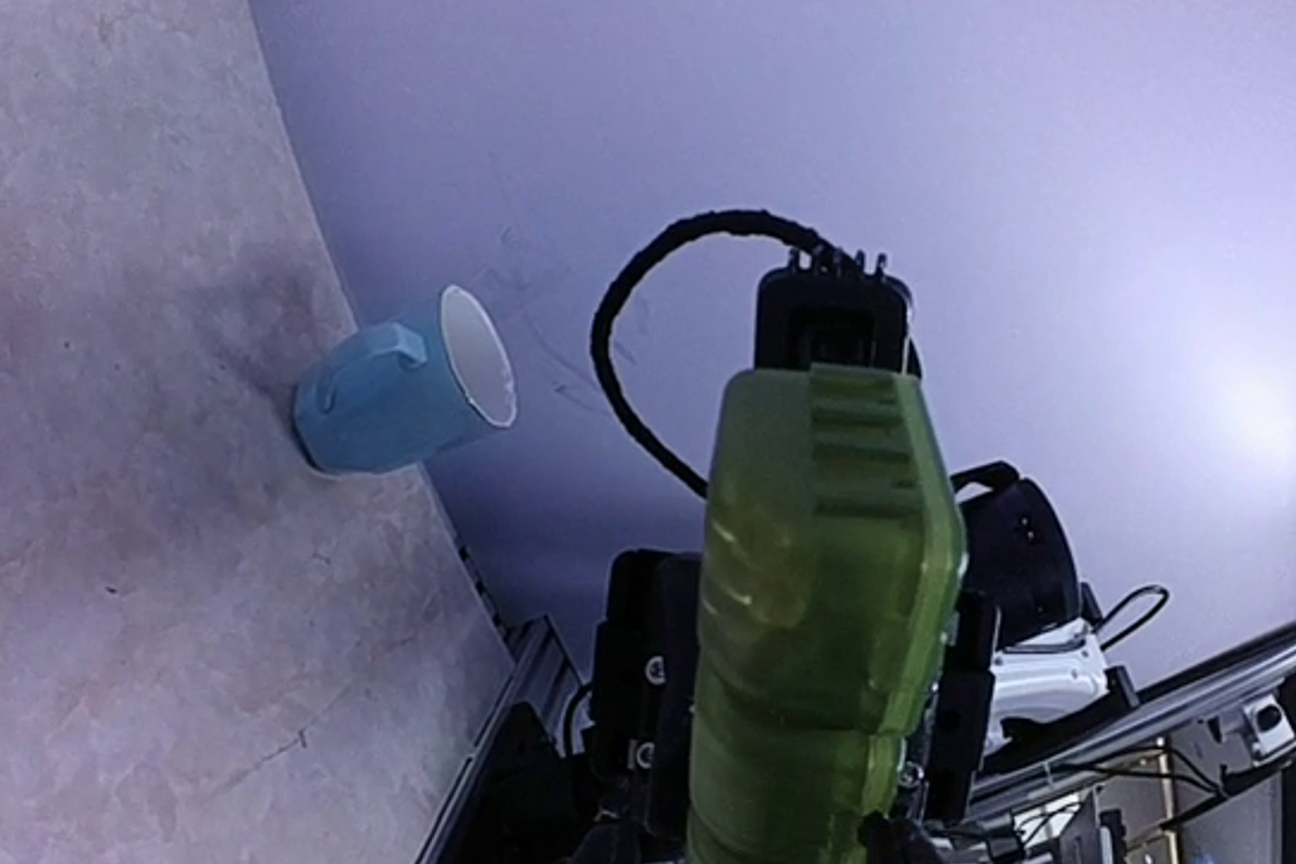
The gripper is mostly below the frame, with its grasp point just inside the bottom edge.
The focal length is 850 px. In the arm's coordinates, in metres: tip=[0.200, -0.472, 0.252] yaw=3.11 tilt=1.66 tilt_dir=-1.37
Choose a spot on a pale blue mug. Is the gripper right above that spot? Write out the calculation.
Pale blue mug: at (411, 387)
Spot straight below the gripper: (755, 855)
Gap right in the image ~ -0.075 m
Gap up in the image ~ 0.311 m
Image right, in the arm's axes = (cos(yaw), sin(yaw)) = (cos(3.11), sin(3.11)) = (-1.000, 0.032)
Image up, in the arm's axes = (-sin(yaw), cos(yaw)) = (-0.032, -1.000)
Move = gap right * image right + gap up * image up = -0.075 * (-1.000, 0.032) + 0.311 * (-0.032, -1.000) = (0.065, -0.313) m
Goal = tip + move = (0.200, -0.472) + (0.065, -0.313) = (0.265, -0.785) m
Length of the move = sqrt(0.065**2 + (-0.313)**2) = 0.320 m
Lined up (within 0.02 m)? 0.320 >= 0.02, so no
